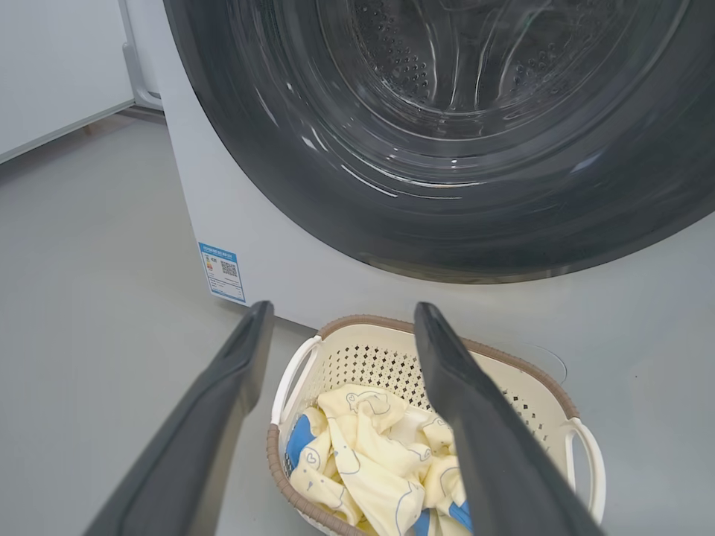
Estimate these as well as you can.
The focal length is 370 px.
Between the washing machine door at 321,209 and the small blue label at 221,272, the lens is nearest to the washing machine door.
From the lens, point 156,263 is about 69 cm away.
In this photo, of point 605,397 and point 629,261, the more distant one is point 605,397.
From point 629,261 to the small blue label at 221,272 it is 51 cm.
